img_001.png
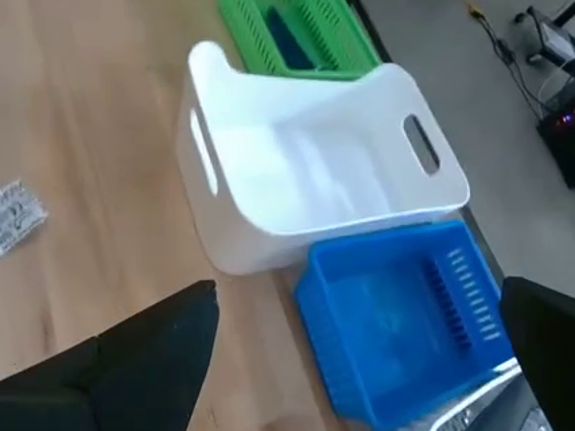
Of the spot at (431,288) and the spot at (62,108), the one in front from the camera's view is the spot at (62,108).
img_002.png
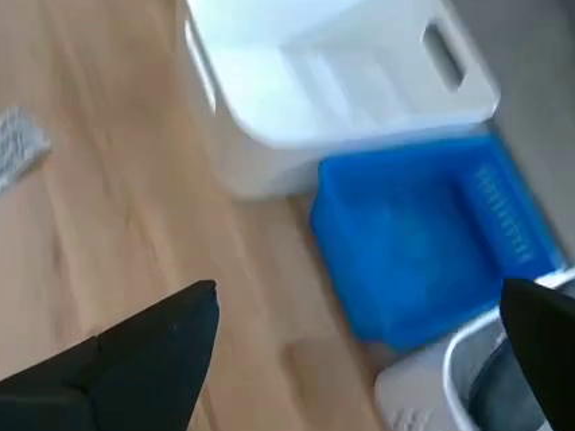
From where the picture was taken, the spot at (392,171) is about 288 mm away.
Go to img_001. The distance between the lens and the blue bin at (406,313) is 340 mm.
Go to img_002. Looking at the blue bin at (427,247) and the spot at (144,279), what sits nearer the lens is the spot at (144,279).
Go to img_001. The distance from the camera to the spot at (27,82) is 303 mm.
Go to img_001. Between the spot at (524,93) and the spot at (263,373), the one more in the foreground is the spot at (263,373).
